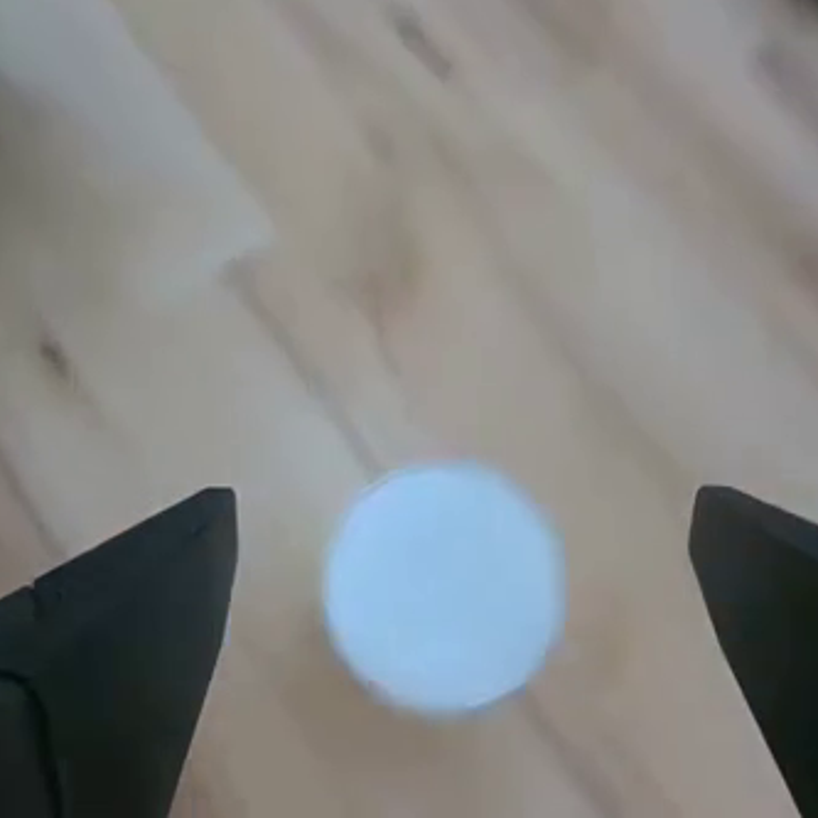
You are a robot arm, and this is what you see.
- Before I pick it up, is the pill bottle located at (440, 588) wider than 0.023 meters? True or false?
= true
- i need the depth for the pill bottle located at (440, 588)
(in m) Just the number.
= 0.142
